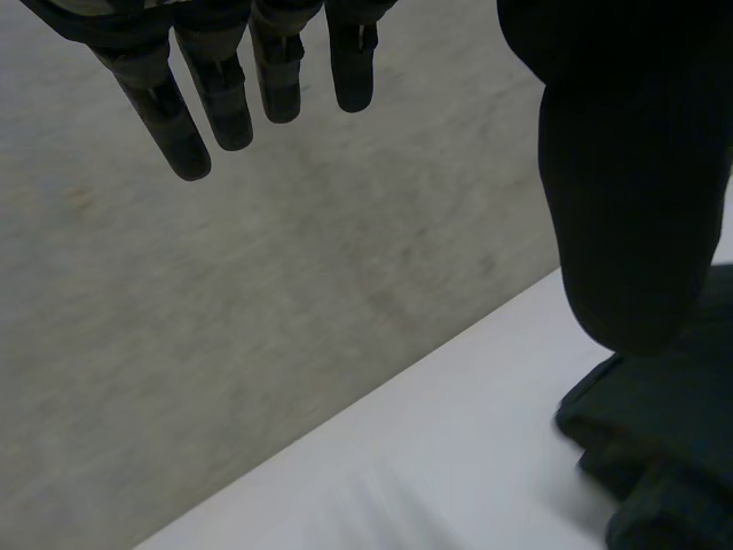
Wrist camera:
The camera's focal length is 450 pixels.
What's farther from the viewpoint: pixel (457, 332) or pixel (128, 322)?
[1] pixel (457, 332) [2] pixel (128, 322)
1
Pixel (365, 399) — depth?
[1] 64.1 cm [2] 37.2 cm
1
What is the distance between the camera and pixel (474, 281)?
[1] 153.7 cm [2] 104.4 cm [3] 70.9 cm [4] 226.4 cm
3
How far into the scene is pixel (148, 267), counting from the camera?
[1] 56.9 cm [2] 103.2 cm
1
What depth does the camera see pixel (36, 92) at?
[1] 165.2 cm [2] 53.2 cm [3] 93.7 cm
2
